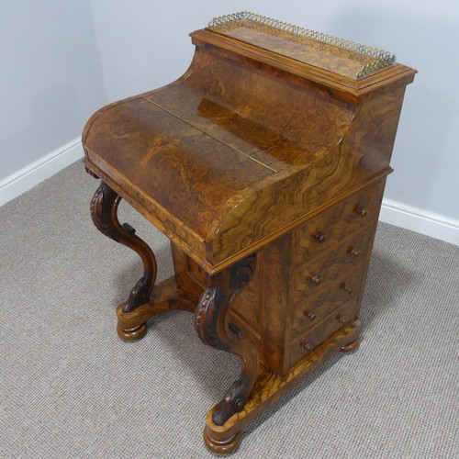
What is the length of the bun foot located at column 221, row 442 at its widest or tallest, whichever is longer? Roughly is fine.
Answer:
Around 0.1 metres
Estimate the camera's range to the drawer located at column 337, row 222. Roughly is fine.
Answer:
Around 1.9 metres
